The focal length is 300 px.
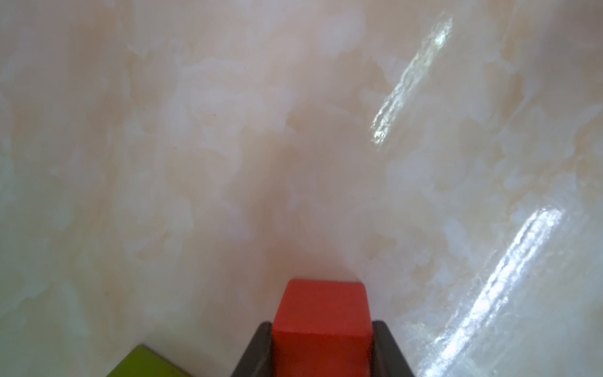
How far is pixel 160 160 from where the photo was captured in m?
0.117

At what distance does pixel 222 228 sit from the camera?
0.385ft

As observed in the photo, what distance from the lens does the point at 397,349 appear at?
0.082 meters

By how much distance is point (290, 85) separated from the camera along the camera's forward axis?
0.105m

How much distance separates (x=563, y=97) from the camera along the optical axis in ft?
0.296

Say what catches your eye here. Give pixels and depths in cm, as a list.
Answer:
- red building block [321, 348]: 8.4 cm

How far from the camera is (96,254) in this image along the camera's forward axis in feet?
0.422

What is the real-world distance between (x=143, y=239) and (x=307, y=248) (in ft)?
0.215

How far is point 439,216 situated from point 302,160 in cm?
5.3

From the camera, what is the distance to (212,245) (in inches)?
4.70

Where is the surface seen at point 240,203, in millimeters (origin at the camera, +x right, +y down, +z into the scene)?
(-23, 5, 115)

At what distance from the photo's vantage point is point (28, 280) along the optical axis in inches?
5.36

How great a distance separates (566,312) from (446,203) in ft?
0.182

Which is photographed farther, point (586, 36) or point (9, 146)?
point (9, 146)

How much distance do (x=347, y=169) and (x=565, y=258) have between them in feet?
0.265

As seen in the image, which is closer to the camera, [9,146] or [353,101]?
[353,101]

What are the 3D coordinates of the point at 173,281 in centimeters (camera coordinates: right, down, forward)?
(-5.0, 3.4, 12.5)

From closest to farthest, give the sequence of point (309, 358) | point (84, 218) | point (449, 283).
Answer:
point (309, 358) → point (449, 283) → point (84, 218)
